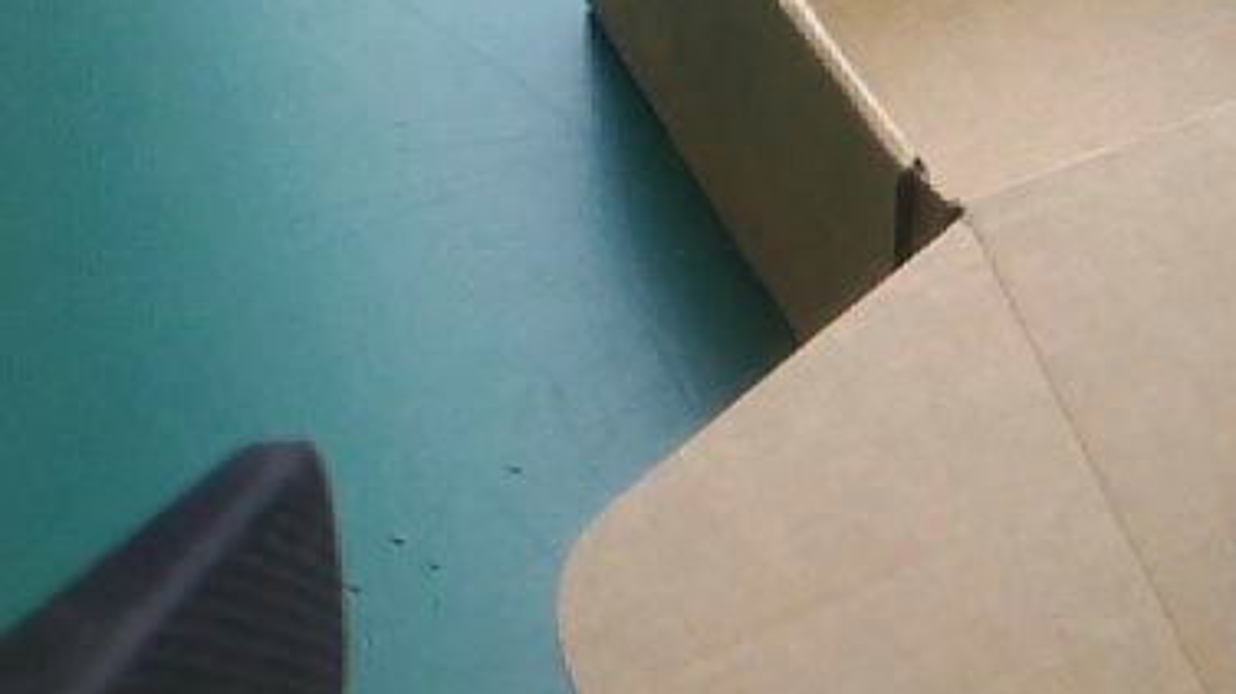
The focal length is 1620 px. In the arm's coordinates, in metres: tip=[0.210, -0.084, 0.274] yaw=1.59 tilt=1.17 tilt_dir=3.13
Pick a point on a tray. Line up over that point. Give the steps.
Tray: at (1056, 1)
Where the gripper would land: below the picture
Error right in the picture ≈ 0.104 m
Error up in the picture ≈ 0.319 m
Picture right, in the arm's axes = (cos(yaw), sin(yaw)) = (cos(1.59), sin(1.59)) = (-0.019, 1.000)
Picture up, in the arm's axes = (-sin(yaw), cos(yaw)) = (-1.000, -0.019)
Move = error right × picture right + error up × picture up = 0.104 × (-0.019, 1.000) + 0.319 × (-1.000, -0.019) = (-0.321, 0.098) m
Target = tip + move = (0.210, -0.084) + (-0.321, 0.098) = (-0.111, 0.014) m
Distance to move = √((-0.321)² + 0.098²) = 0.336 m
Lined up to begin with (within 0.02 m)? 0.336 ≥ 0.02, so no
